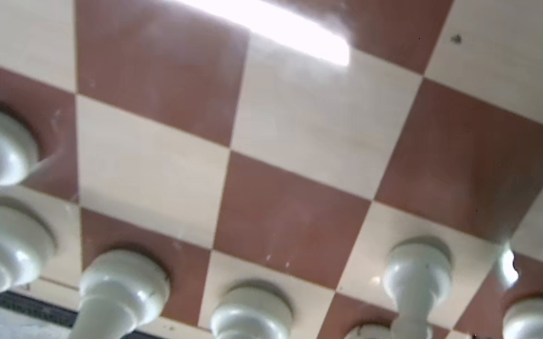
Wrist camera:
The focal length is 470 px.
Prompt: Straight-line distance, the spot at (366, 81) to the white pawn at (415, 286)? Give it in centimetres. Digits only.
Response: 4.5

Prompt: From this vantage point, how far off is the spot at (120, 109)? Give it in centimetres. Digits only.
Response: 10.7

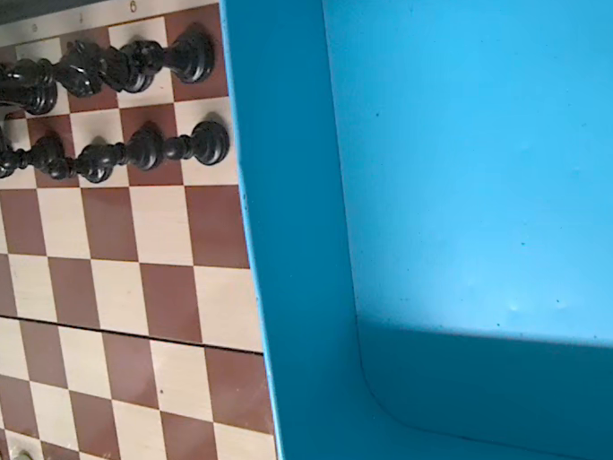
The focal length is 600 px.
Prompt: Straight-line distance, the spot at (146, 23) to the blue plastic tray at (284, 71)? Give it in centimetres. Digits only.
Response: 8.1

Prompt: From this vantage point, how far off is the spot at (467, 16)? Give it in centimetres. Digits only.
Response: 18.3

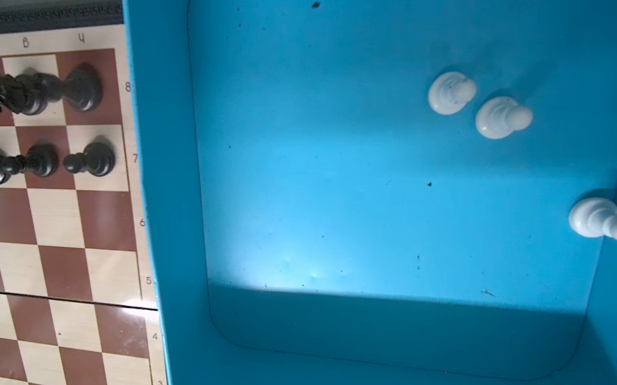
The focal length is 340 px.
Prompt: Straight-line distance, the blue tray at (413, 359) to the spot at (198, 170)? Give it in centimetres. Digits only.
Response: 14.5

Prompt: From this vantage point, how far off is the blue tray at (413, 359)? Give it in centimetres. Digits only.
Response: 18.4

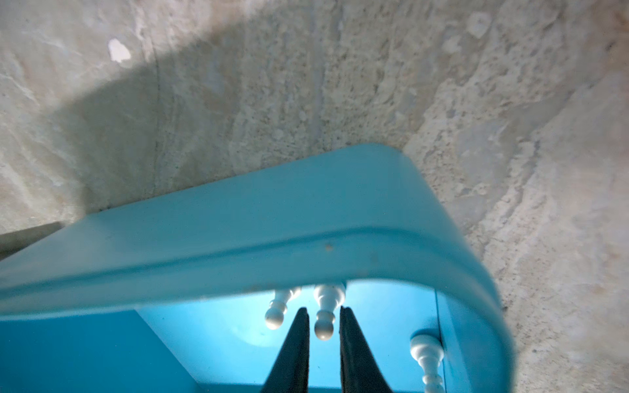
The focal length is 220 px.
Prompt: Straight-line distance, the white pawn at (323, 327) to the spot at (60, 130)? Give it in centimetres. Digits only.
Response: 14.4

Prompt: From this vantage point, how far off is the white pawn at (323, 327)? Give it in centimetres. Digits only.
Response: 9.2

